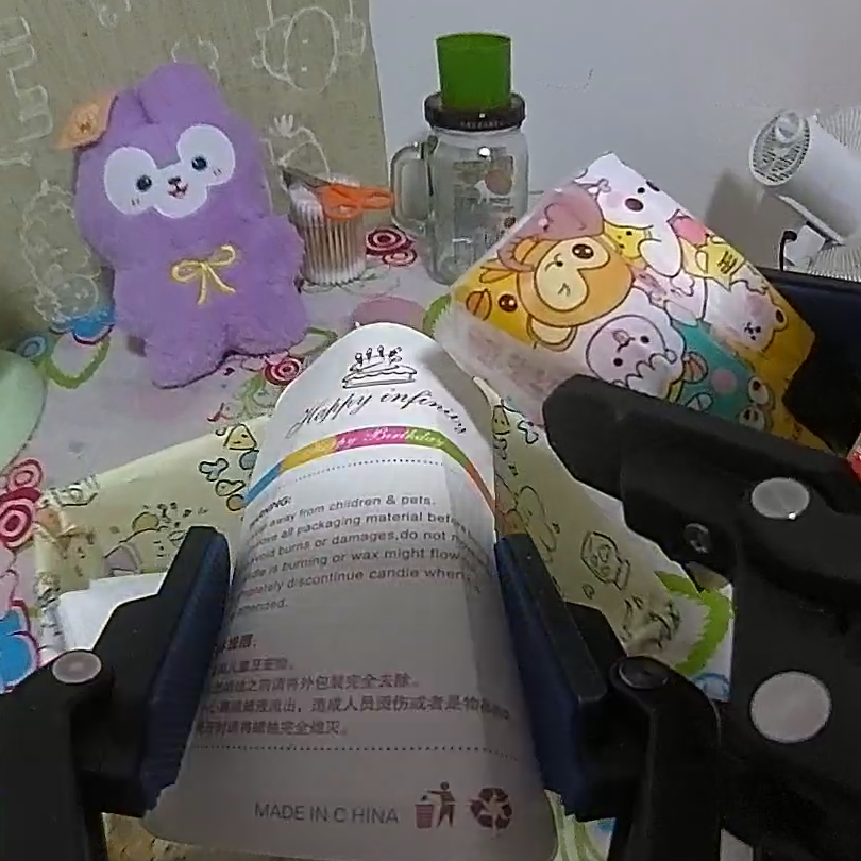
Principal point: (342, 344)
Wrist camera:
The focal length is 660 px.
Estimate the offset from the camera to the purple plush toy in mm, expressed along x right, y down, z forward.
Answer: -107, -90, 413
